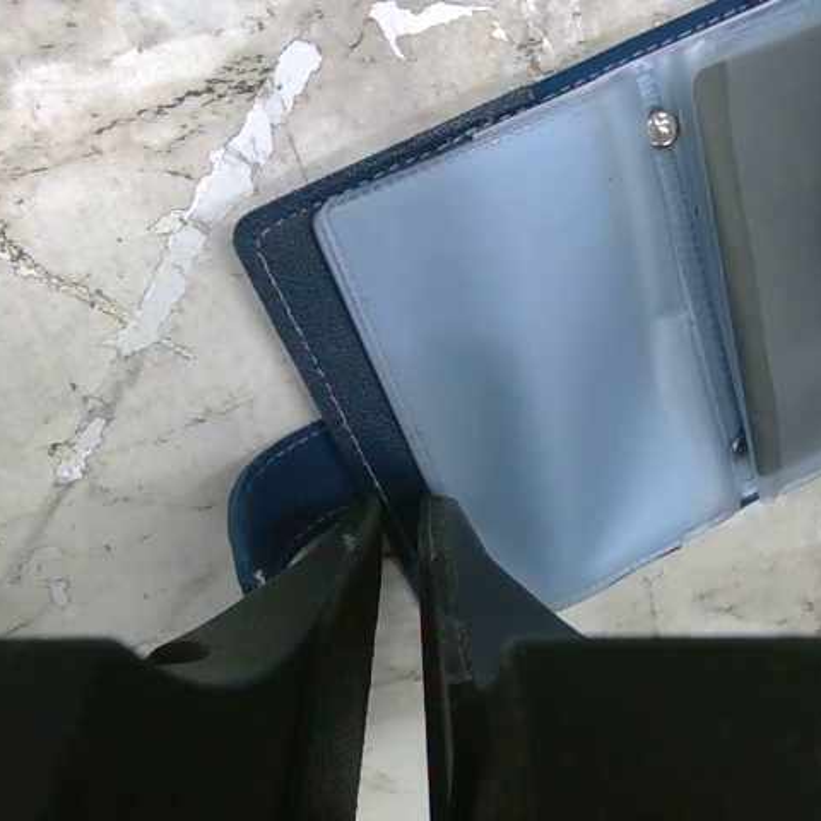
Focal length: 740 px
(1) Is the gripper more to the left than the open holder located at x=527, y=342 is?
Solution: yes
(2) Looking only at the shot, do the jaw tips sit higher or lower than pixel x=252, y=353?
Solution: lower
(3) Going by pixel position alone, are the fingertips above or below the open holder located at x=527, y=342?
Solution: below
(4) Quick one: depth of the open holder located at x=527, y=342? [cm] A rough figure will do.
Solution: ~14cm
